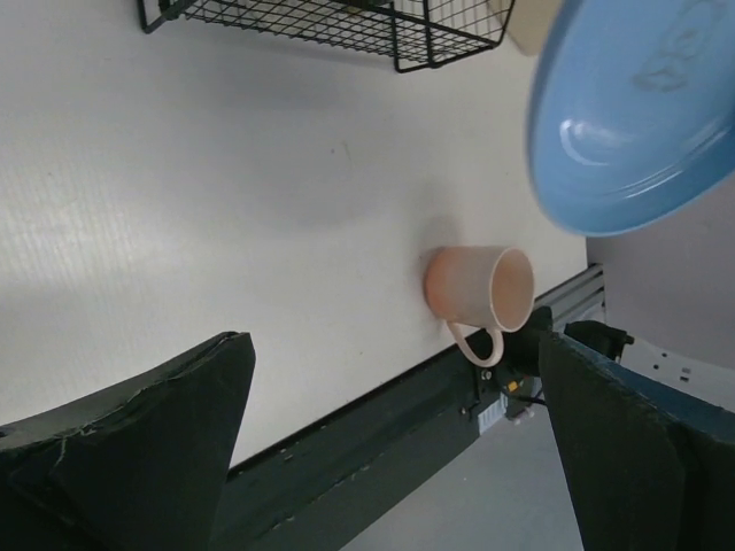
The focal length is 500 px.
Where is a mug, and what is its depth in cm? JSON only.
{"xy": [478, 286], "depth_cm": 49.0}
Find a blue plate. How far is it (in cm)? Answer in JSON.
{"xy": [647, 123], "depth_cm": 26.1}
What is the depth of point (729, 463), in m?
0.062
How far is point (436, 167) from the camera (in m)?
0.549
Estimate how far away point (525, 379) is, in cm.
68.4
